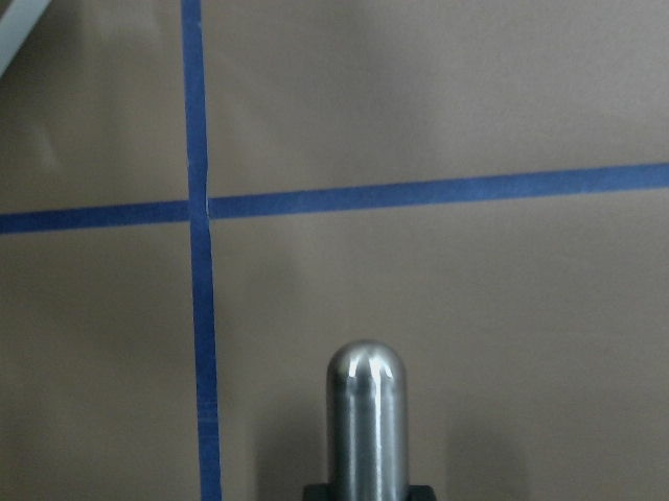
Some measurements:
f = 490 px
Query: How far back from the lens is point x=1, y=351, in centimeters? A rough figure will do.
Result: 23 centimeters
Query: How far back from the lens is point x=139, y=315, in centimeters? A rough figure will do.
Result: 22 centimeters
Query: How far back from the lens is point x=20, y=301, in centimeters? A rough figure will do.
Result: 23 centimeters
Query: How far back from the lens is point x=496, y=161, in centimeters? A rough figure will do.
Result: 20 centimeters
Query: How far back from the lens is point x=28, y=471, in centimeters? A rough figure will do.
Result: 23 centimeters
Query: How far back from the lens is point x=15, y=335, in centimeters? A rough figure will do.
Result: 23 centimeters
